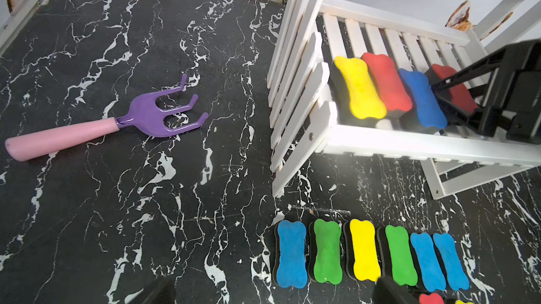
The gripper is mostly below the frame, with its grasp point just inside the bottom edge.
lateral/vertical alignment correction for the separate red eraser at [455, 88] right by 7.6 inches and up by 2.2 inches
Do you know how far the fingertips are from the pink handle at [110, 127]? around 11.3 inches
find the forward offset of the separate red eraser at [455, 88] from the fingertips along the tool axis around 7.0 inches
